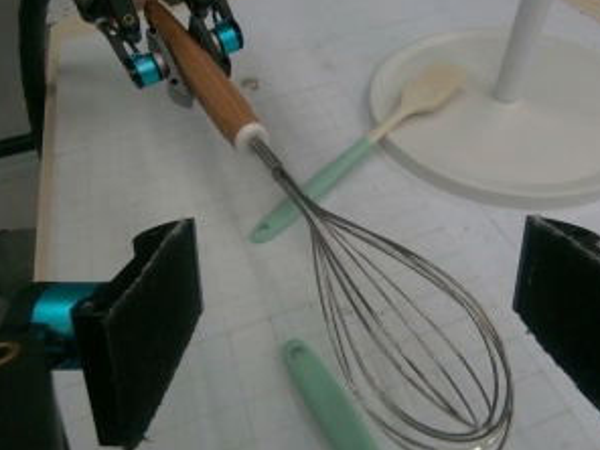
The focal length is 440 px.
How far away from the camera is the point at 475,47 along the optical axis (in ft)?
1.247

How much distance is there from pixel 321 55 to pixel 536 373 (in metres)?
0.322

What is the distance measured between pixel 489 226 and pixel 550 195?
0.042 m

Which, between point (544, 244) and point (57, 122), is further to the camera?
point (57, 122)

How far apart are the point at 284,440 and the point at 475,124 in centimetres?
24.7

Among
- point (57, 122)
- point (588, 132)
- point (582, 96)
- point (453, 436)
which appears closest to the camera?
point (453, 436)

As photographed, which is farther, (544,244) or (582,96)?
(582,96)

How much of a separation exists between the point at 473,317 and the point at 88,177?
0.284 metres

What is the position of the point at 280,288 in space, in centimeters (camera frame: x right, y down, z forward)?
(-1.1, 3.7, 25.6)

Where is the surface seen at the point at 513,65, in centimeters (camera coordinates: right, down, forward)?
(15.2, -11.3, 30.7)

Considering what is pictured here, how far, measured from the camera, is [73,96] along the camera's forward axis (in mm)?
406

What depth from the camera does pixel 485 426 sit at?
199 millimetres

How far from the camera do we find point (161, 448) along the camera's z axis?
0.679ft

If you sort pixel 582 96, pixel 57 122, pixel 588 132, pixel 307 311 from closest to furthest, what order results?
1. pixel 307 311
2. pixel 588 132
3. pixel 582 96
4. pixel 57 122

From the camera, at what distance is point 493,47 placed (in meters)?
0.378

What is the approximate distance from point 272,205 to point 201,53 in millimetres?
108

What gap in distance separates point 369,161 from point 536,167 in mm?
110

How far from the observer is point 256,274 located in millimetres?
264

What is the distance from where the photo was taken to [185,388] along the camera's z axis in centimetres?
22.4

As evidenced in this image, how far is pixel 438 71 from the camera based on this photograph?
33.5cm

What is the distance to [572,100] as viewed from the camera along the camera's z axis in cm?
32.4

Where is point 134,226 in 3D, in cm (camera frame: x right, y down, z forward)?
(-11.1, 0.1, 29.8)

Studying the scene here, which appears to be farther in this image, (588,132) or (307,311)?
(588,132)
